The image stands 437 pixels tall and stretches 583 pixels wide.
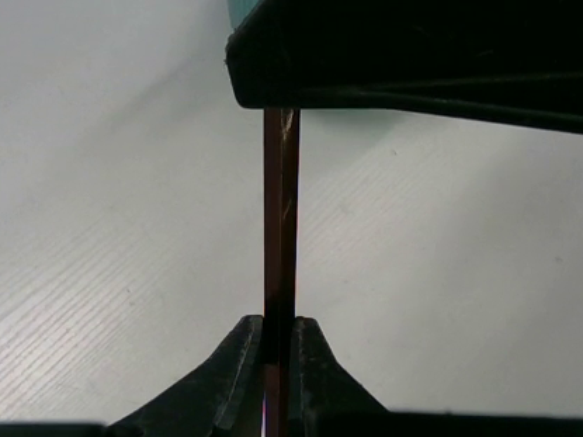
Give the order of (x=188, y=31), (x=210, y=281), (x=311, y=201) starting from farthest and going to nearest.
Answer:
(x=188, y=31)
(x=311, y=201)
(x=210, y=281)

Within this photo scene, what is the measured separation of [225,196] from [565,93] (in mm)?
279

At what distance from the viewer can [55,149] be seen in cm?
34.7

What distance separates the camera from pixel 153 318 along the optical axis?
1.059 ft

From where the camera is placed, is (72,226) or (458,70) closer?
(458,70)

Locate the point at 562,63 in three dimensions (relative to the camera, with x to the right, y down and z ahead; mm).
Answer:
(40, -23, 83)

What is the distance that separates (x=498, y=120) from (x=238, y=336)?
0.072m

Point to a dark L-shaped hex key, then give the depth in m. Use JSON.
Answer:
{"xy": [280, 231], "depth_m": 0.127}

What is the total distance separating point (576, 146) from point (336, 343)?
0.222 m

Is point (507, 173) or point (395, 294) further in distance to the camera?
point (507, 173)

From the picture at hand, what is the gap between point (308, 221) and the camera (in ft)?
1.151

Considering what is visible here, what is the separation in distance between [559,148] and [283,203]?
0.325 metres

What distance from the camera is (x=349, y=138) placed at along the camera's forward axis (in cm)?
37.1

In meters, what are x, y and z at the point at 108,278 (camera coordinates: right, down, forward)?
(-0.109, 0.036, 0.327)

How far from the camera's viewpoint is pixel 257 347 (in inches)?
4.91

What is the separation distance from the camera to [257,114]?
36.8cm

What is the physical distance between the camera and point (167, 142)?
0.356 meters

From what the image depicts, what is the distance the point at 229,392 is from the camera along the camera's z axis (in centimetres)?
9.2
